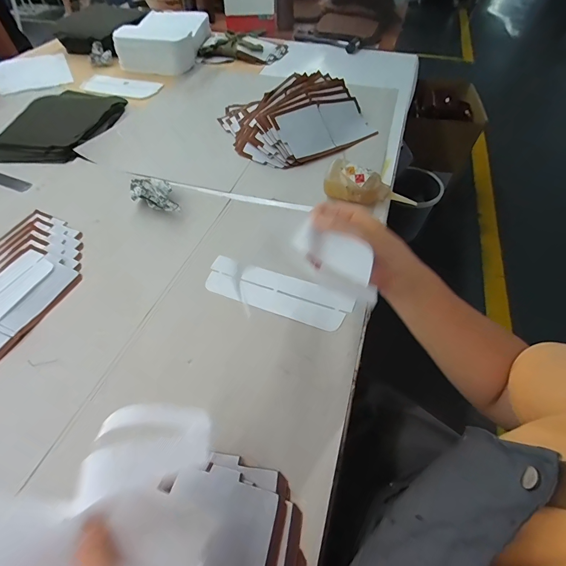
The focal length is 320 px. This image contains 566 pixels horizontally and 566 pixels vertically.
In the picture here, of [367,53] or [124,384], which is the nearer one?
[124,384]

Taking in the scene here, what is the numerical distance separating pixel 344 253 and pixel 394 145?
557 millimetres

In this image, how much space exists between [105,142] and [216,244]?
17.15 inches

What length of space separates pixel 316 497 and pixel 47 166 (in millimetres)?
811

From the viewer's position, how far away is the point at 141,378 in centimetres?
39.7

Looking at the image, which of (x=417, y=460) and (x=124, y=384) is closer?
(x=124, y=384)

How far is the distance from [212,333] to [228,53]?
3.373 feet

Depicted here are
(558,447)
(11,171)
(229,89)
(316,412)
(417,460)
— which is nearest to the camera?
(558,447)

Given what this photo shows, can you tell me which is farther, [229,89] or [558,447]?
[229,89]

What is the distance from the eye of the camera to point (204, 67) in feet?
3.40

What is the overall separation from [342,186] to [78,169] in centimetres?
55.8

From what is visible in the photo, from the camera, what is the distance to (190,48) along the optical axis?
1.00m

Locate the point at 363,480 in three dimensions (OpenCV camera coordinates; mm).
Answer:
(109, 268, 433)

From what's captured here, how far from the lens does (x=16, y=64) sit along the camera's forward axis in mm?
1024

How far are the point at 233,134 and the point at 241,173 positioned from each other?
6.58 inches

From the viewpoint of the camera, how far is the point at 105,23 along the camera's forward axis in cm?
119.8

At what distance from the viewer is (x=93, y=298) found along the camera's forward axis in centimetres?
48.9

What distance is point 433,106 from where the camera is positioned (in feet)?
5.12

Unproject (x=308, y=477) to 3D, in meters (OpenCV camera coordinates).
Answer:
(0.027, 0.205, 0.336)

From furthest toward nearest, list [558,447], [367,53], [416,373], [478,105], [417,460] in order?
[478,105] > [367,53] > [416,373] > [417,460] > [558,447]

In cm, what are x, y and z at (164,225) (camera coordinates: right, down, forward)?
(-21.5, -10.5, 58.3)

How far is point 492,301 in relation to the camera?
5.084 ft

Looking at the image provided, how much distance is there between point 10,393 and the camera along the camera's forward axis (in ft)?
1.28
